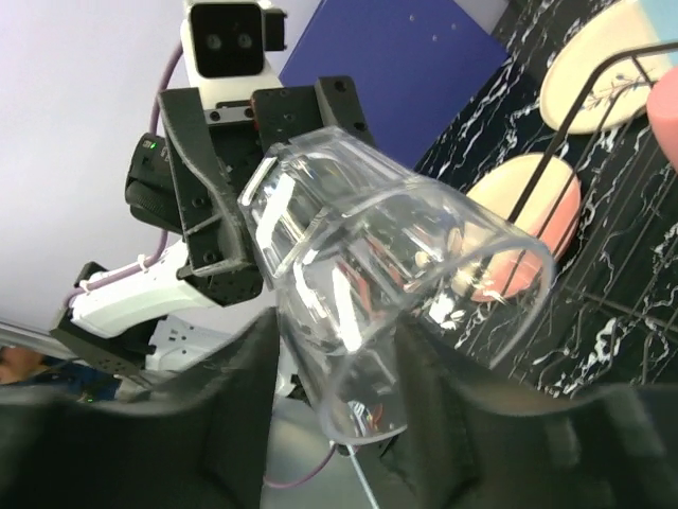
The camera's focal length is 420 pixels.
Operator: Which is further into the scene, the spot at (657,122) or the spot at (314,65)?
(A) the spot at (314,65) (B) the spot at (657,122)
Robot: A
Operator: In terms of depth, which comes first from the camera: the spot at (382,67) or the spot at (121,375)?
(A) the spot at (121,375) (B) the spot at (382,67)
Robot: A
Operator: Please determine how far apart the spot at (555,334) and the spot at (121,375) are.
(A) 55.4 inches (B) 20.1 inches (C) 33.4 inches
Robot: B
Operator: I want to know how far the spot at (576,132) is from the camera.
(A) 43.7 inches (B) 9.8 inches (C) 20.7 inches
Robot: C
Operator: Depth of the spot at (555,334) from the viewer?
(A) 31.7 inches (B) 17.6 inches
Robot: B
Operator: Work out how far the spot at (645,233) is from the camera's viewpoint.
(A) 74.1 inches (B) 7.6 inches (C) 16.2 inches (D) 34.7 inches
Robot: C
Operator: Q: distance between the spot at (657,122) and the spot at (382,67)?
(A) 65.4 inches (B) 19.3 inches (C) 35.5 inches
Robot: B
Operator: How far would I have to move to get from the spot at (645,233) to the spot at (576,132) in a straight line?
(A) 7.0 inches (B) 13.9 inches
Robot: A
